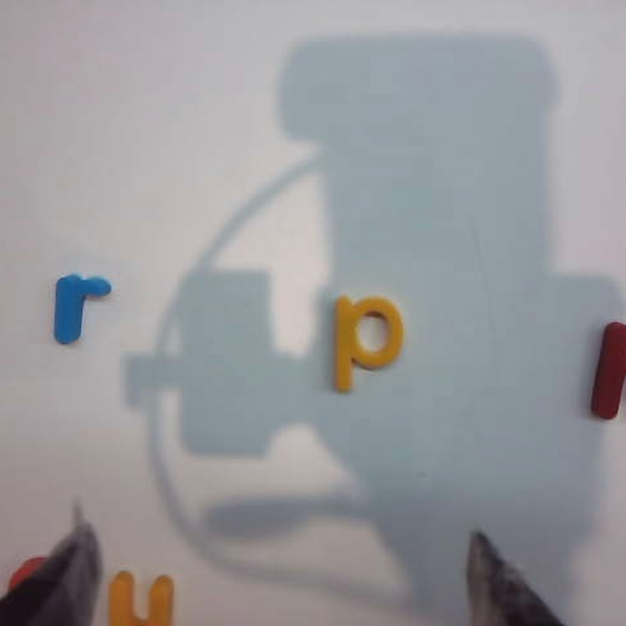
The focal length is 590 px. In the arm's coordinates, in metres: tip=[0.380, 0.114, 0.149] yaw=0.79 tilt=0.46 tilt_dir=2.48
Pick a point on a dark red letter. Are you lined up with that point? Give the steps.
Dark red letter: at (620, 361)
Going straight down, the gripper lands at: (334, 388)
Offset right in the picture: about 0.093 m
Offset up in the picture: about 0.013 m
Picture right, in the arm's axes = (cos(yaw), sin(yaw)) = (cos(0.79), sin(0.79)) = (0.704, 0.710)
Picture up, in the arm's axes = (-sin(yaw), cos(yaw)) = (-0.710, 0.704)
Move = offset right * picture right + offset up * picture up = 0.093 * (0.704, 0.710) + 0.013 * (-0.710, 0.704) = (0.056, 0.075) m
Target = tip + move = (0.380, 0.114) + (0.056, 0.075) = (0.436, 0.189) m
Length of the move = sqrt(0.056^2 + 0.075^2) = 0.094 m
Lined up (within 0.02 m)? 0.094 >= 0.02, so no
